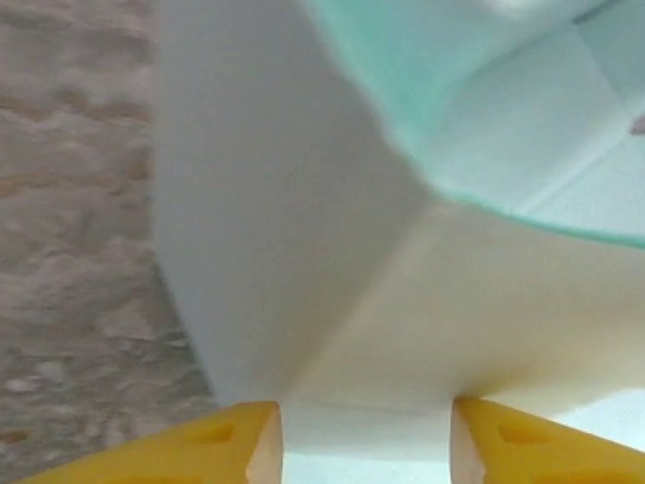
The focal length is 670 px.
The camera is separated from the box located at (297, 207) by 66 mm.
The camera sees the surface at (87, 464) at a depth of 75 mm.
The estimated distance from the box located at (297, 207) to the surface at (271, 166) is 5 mm.
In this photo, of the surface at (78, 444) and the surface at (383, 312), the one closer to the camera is the surface at (383, 312).
